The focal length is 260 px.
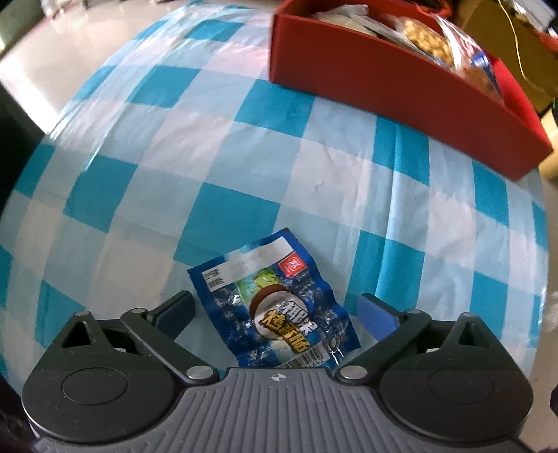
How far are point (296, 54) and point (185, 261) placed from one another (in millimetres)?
170

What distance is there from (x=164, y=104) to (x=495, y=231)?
317 millimetres

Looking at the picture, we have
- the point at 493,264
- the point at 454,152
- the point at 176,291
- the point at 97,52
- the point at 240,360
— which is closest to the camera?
the point at 240,360

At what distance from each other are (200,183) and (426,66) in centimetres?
18.5

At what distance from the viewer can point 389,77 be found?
0.521 feet

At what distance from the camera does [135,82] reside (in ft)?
0.637

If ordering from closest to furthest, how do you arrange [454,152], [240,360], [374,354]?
[374,354]
[240,360]
[454,152]

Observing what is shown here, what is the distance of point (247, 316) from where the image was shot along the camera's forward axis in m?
0.135

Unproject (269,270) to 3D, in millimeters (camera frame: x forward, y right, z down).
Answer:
(144, -5, 19)

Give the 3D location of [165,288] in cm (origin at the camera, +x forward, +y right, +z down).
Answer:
(15.1, -7.1, 3.3)

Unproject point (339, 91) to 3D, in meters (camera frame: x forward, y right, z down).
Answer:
(0.187, 0.050, -0.119)

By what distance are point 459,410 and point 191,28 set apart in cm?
37.6

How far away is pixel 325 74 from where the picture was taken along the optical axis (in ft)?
0.575

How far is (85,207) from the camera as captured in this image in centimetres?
15.9

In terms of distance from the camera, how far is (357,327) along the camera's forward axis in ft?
0.496

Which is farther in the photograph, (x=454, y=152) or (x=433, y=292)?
(x=454, y=152)

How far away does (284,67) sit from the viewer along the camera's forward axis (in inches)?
6.97

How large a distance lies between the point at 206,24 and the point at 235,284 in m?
0.304

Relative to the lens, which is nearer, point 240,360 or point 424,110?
point 240,360

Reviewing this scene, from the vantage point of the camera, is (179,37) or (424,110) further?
(179,37)

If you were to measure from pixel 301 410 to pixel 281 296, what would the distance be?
0.297 feet

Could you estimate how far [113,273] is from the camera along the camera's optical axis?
15.0 cm

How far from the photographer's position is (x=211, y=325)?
14.7 centimetres
